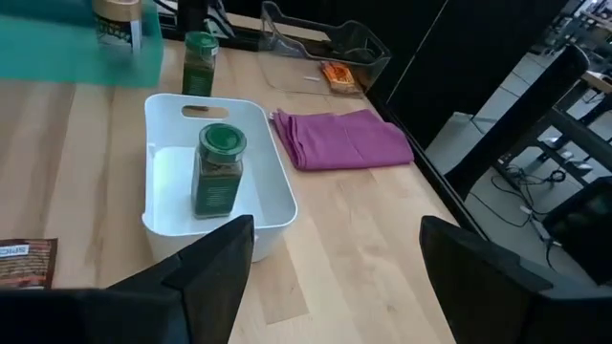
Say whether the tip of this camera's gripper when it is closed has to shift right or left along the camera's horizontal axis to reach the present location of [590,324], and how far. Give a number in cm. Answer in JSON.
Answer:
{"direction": "right", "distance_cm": 3.4}

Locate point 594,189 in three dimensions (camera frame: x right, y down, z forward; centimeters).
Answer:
(178.8, 9.8, 191.0)

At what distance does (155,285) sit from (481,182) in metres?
2.58

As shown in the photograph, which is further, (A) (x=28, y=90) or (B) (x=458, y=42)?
(B) (x=458, y=42)

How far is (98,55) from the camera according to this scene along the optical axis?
425 millimetres

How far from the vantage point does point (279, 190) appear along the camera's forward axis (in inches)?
13.41

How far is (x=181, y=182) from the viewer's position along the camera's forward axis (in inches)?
14.99

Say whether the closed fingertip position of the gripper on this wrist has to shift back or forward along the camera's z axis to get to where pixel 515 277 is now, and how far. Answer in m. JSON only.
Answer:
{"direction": "back", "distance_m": 0.045}

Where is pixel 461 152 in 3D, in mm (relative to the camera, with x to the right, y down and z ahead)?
(1248, -174, 2494)

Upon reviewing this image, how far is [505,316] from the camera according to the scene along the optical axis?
0.219 ft

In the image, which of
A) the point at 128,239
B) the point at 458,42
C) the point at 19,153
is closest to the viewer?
the point at 128,239

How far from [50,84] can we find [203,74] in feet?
0.67

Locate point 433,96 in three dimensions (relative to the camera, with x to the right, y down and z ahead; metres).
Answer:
(0.752, -0.462, 1.832)

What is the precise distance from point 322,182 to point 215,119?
176 mm

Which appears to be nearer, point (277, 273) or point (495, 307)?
point (495, 307)

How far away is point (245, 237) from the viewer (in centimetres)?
9.4

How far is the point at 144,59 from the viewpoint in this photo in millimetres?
456

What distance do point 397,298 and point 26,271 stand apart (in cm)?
36.6

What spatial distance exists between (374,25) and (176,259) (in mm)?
1558

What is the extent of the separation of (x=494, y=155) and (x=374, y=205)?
1.54 metres

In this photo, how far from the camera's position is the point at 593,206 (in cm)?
190.1

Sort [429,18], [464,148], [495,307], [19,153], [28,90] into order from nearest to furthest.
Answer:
[495,307], [19,153], [28,90], [429,18], [464,148]

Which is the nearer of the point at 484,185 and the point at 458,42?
the point at 458,42

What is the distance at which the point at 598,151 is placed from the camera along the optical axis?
2.02m

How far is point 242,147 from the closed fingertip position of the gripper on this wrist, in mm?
202

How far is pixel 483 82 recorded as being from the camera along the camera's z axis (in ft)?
8.85

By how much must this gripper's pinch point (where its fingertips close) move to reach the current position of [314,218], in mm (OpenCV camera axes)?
(-1, 40, 302)
